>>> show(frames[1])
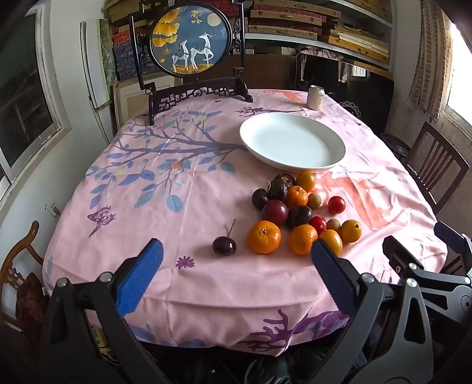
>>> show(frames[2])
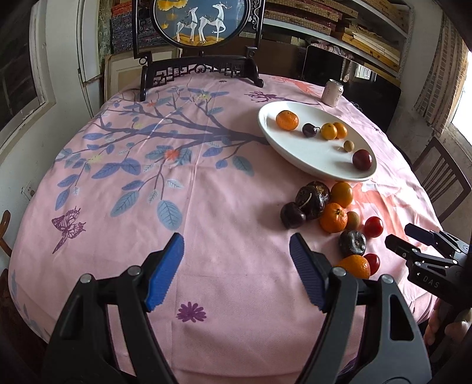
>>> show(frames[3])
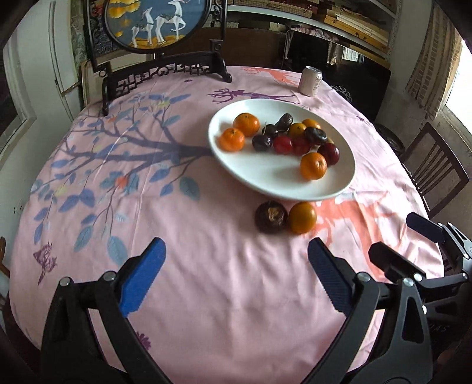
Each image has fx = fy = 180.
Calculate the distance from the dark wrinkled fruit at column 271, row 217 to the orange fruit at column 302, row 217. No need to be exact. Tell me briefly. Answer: Roughly 4 centimetres in a straight line.
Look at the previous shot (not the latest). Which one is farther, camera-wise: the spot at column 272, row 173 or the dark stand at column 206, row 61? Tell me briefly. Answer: Looks like the dark stand at column 206, row 61.
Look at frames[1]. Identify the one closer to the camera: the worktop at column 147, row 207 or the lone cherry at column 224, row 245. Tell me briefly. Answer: the lone cherry
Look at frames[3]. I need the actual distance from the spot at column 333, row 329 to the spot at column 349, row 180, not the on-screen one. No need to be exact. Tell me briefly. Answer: Around 21 centimetres, point to point.
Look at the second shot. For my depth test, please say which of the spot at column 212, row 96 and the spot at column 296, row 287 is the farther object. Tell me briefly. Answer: The spot at column 212, row 96 is the more distant one.
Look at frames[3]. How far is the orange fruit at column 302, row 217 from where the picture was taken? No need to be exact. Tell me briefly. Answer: It's 20 centimetres away.
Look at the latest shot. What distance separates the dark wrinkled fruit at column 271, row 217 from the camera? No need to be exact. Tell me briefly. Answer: About 20 centimetres from the camera.
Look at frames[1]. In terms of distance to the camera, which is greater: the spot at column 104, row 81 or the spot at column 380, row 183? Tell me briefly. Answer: It's the spot at column 104, row 81.
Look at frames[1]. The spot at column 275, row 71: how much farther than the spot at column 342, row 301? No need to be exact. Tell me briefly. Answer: The spot at column 275, row 71 is 105 centimetres farther back.
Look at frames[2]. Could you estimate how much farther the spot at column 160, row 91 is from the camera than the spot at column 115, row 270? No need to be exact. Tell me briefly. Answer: The gap is 30 centimetres.
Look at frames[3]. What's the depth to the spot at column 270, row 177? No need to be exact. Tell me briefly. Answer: Depth: 26 centimetres.
